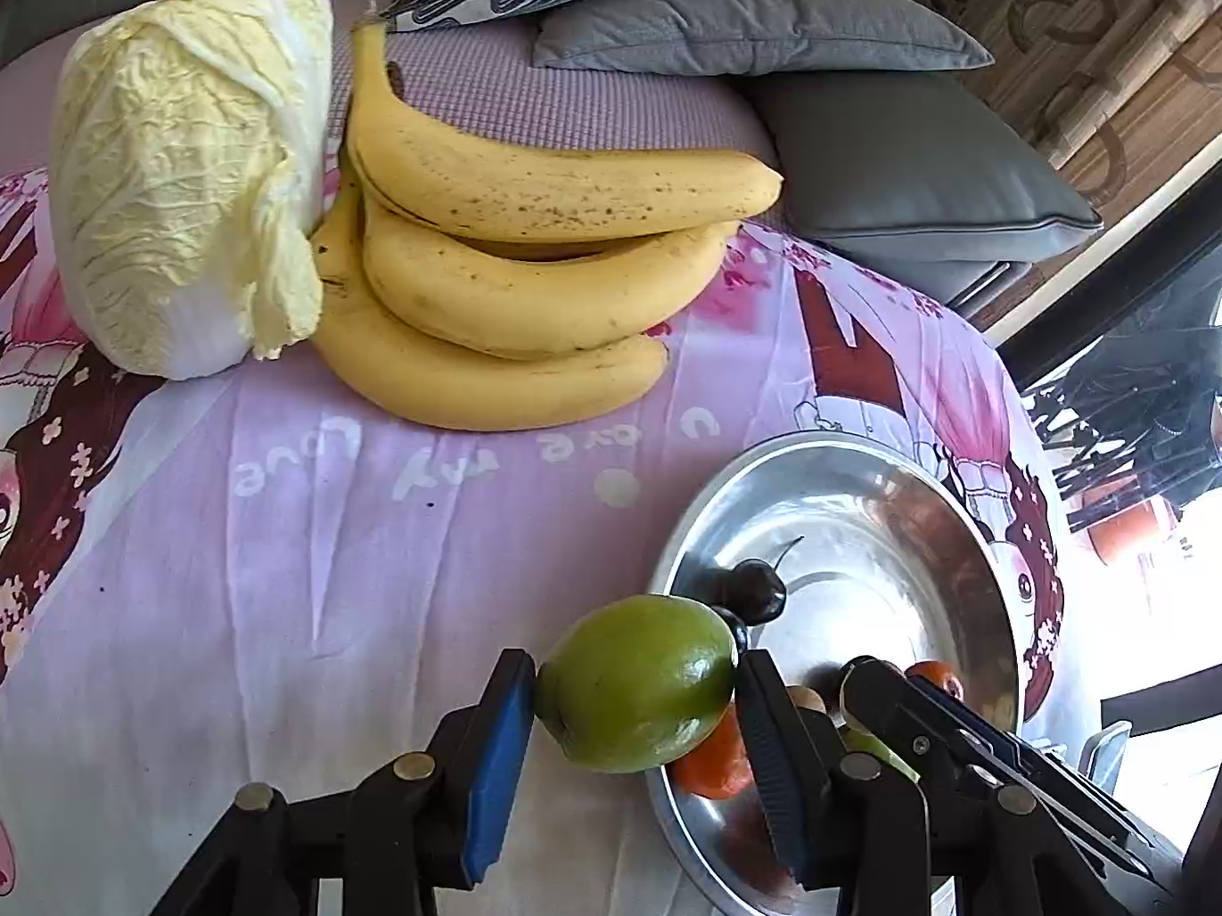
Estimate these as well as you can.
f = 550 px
- Imagine showing someone this image flipped left-to-right; which object would they see farther right, the pale yellow crinkled napa cabbage or the green fruit seen at [630, 690]?
- the pale yellow crinkled napa cabbage
- If a cloth were dragged sideways across the view toward the left, which would be the final one it met, the green fruit seen at [630, 690] or the pale yellow crinkled napa cabbage?
- the pale yellow crinkled napa cabbage
- Would the part of the cloth seen at [288, 577] be in the half of this photo touching the neighbouring image if the neighbour went on the right?
- no
